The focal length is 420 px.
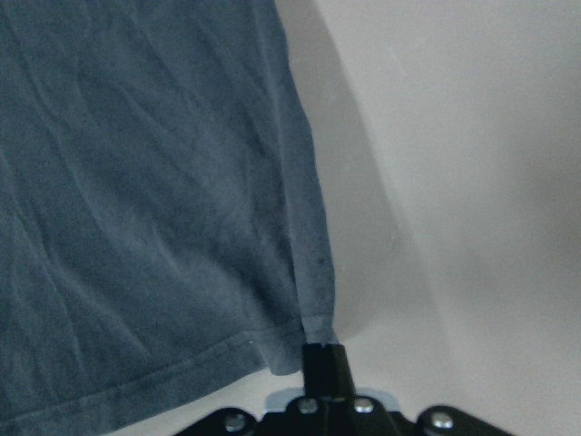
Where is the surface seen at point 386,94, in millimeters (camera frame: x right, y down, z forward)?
(45, -58, 200)

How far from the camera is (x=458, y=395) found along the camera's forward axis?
0.210 meters

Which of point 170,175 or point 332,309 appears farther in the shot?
point 170,175

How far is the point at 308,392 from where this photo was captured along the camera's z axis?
12.2 cm

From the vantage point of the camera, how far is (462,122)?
19.9cm

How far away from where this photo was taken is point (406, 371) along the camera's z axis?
0.692 feet

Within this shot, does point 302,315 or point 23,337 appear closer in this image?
point 302,315

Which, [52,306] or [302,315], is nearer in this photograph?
[302,315]

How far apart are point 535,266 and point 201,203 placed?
165mm

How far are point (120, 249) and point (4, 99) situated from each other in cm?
9.3

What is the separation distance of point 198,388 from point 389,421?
131mm

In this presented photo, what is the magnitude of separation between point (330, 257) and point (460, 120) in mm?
90

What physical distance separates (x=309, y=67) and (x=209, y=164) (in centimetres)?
6.7

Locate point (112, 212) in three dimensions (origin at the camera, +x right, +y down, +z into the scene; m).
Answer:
(-0.088, -0.002, 0.205)

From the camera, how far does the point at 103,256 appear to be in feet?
0.683

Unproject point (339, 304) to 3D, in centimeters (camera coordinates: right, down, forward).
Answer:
(2.4, 4.4, 21.1)

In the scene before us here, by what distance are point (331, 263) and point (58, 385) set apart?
150 mm

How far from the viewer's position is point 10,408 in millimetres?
208

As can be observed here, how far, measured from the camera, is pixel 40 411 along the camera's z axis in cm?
20.8

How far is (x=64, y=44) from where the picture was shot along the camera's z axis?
0.207m

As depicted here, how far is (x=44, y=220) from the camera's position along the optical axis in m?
0.207
